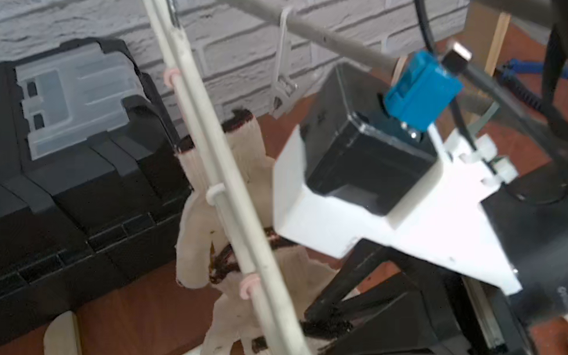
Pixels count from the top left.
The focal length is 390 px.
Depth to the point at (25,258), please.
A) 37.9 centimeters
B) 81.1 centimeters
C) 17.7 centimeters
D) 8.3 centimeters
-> A
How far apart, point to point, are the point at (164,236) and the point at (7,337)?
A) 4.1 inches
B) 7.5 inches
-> B
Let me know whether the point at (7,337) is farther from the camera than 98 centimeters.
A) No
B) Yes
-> A
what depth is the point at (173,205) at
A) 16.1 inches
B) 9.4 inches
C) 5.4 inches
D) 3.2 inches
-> A
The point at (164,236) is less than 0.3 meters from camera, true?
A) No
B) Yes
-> A
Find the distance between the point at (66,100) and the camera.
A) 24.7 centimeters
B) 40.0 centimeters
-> B
